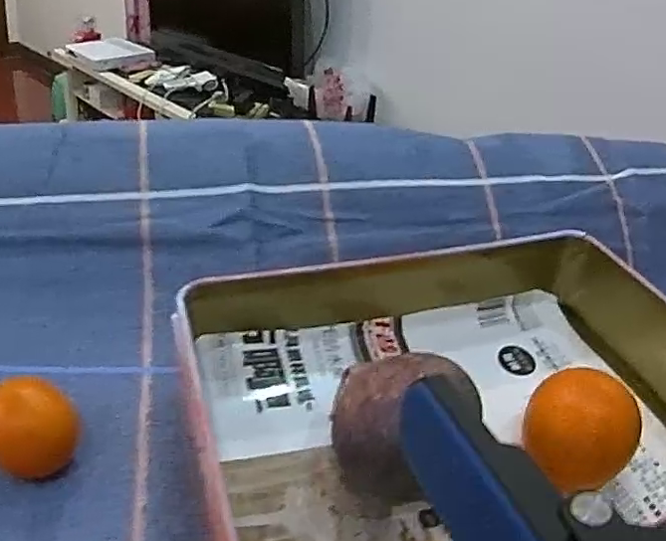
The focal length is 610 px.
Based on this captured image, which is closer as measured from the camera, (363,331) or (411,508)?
(411,508)

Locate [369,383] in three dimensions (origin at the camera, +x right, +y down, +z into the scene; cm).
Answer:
(1.3, 3.6, 19.6)

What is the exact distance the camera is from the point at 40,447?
6.97 inches

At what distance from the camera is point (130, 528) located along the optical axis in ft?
0.583

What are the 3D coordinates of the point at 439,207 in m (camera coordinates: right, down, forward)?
(0.056, -0.031, 0.310)

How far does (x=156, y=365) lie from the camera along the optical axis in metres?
0.244

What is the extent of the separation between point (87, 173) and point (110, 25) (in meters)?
2.641

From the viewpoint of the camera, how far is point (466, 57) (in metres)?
1.294

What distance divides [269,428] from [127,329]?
81mm

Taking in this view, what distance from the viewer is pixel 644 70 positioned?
3.288 feet

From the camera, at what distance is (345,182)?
304 mm

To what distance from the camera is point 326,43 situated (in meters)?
1.591

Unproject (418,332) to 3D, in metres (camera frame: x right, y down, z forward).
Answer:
(0.039, 0.028, 0.273)

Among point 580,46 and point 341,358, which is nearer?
point 341,358

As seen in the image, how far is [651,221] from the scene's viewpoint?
335mm

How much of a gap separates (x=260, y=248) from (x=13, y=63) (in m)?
4.159

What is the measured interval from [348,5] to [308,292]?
1416 millimetres

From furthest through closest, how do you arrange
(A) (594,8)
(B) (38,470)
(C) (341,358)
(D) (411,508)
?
(A) (594,8) > (C) (341,358) > (D) (411,508) > (B) (38,470)

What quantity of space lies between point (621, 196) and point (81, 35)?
229.5cm

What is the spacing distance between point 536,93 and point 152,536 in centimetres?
121.8

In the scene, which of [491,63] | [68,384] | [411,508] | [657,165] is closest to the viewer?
[411,508]

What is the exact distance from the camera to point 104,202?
0.275m

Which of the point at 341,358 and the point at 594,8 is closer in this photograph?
the point at 341,358
